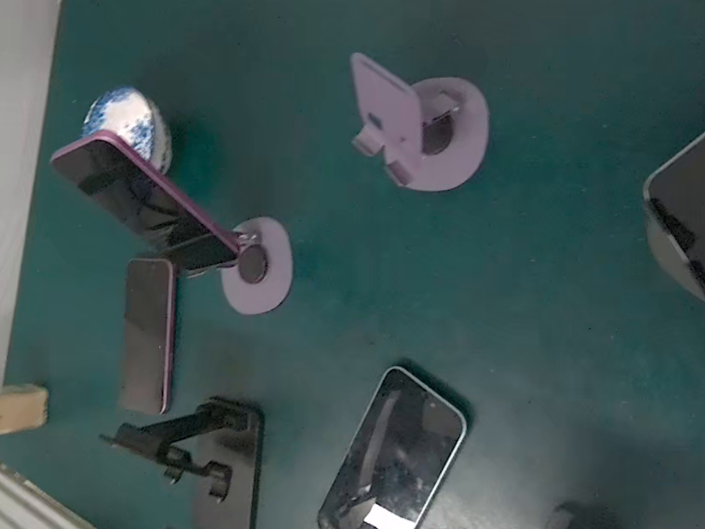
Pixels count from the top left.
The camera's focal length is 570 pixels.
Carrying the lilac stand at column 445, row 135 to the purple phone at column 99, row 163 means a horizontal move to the left in the frame.
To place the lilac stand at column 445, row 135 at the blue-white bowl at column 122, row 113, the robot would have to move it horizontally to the left in the image.
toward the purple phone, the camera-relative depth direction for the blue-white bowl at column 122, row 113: closer
